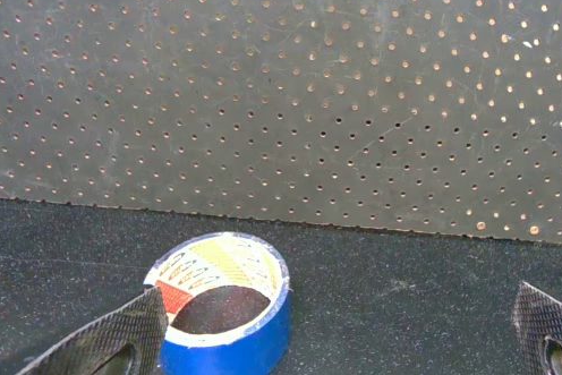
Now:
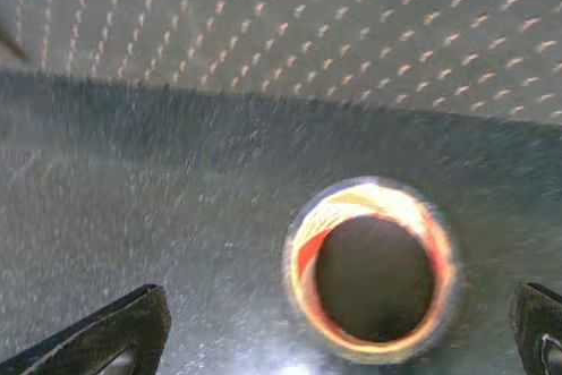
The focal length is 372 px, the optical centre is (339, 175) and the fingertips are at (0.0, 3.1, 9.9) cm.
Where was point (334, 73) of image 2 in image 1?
[215, 188]
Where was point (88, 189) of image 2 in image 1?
out of view
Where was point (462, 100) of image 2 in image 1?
[308, 209]
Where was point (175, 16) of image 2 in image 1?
[99, 142]
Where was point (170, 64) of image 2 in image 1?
[80, 181]
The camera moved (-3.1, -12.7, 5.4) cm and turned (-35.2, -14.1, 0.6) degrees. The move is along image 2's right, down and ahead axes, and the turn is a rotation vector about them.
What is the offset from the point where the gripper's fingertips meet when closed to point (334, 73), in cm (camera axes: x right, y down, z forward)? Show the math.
Match in image 1: (215, 188)
Lens distortion: small
Corrected for the turn = (215, 188) rotated by (35.2, 14.1, -0.6) degrees = (299, -62)
Parallax in y = -62 − 73 = -135 px
Pixels from centre = -62 − 175 = -237 px
Depth = (focal length × move down − pixels from centre × move ahead) ÷ parallax = (372 × (-12.7) − (-237) × 5.4) ÷ (-135) = (-4724.4 − (-1279.8)) ÷ (-135) = -3444.6 ÷ (-135) = 25.5 cm
Right of the camera = (x − centre x) × depth ÷ focal length = (334 − 339) × 25.5 ÷ 372 = -0.3 cm
Down from the camera = (y − centre y) × depth ÷ focal length = (73 − 175) × 25.5 ÷ 372 = -7.0 cm
Offset = (right, down, depth) − fingertips = (-0.3, -7.0, 25.5) − (0.0, 3.1, 9.9) = (-0.3, -10.1, 15.6) cm
Between the fingers? no
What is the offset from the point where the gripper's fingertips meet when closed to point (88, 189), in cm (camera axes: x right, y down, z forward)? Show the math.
Match in image 1: out of view, so can't triangulate
Depth ≈ 28.1 cm
Right of the camera = (x − centre x) × depth ÷ focal length = (88 − 339) × 28.1 ÷ 372 = -19.0 cm
Down from the camera = (y − centre y) × depth ÷ focal length = (189 − 175) × 28.1 ÷ 372 = 1.1 cm
Offset = (right, down, depth) − fingertips = (-19.0, 1.1, 28.1) − (0.0, 3.1, 9.9) = (-19.0, -2.0, 18.2) cm
Between the fingers? no
